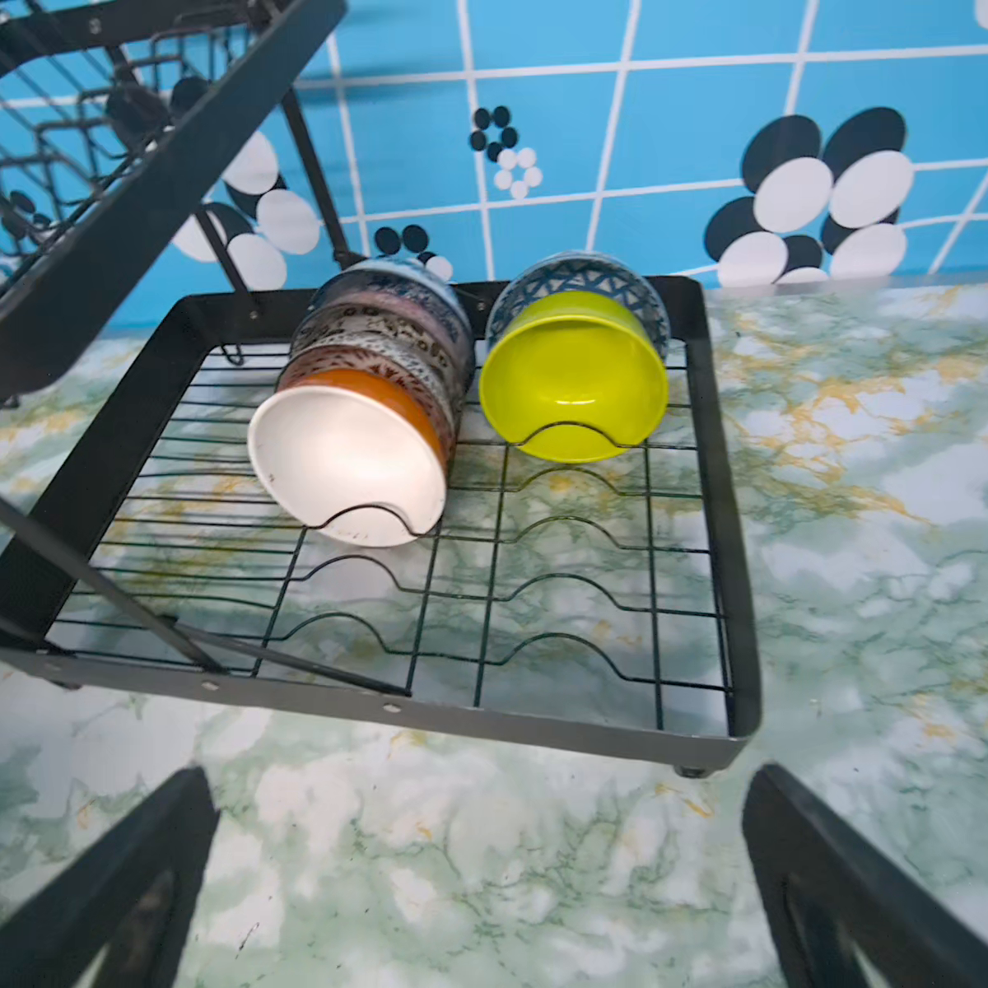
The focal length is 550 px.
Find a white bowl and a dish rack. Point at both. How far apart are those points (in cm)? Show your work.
White bowl: at (335, 454), depth: about 36.4 cm
Dish rack: at (560, 626), depth: about 32.1 cm
Difference across the image: about 17.0 cm
Depth difference = 36.4 - 32.1 = 4.3 cm
Total distance = sqrt(difference across the image^2 + depth difference^2) = sqrt(17.0^2 + 4.3^2) = 17.5 cm
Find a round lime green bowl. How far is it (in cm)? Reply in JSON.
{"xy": [571, 375], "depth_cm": 37.3}
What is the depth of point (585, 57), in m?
0.39
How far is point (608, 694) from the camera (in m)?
0.30
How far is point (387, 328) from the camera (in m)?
0.32
